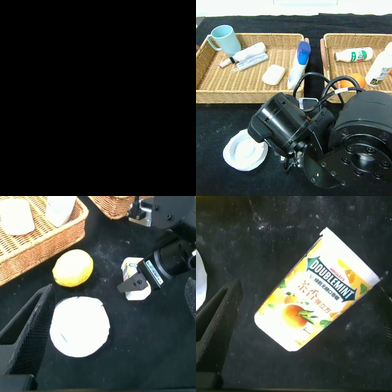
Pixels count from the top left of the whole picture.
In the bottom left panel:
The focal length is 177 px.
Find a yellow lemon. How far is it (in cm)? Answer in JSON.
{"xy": [73, 269], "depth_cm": 31.8}
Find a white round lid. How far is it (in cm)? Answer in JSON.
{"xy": [80, 327], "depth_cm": 30.5}
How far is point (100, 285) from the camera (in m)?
0.37
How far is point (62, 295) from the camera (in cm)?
34.5
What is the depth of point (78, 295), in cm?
35.1
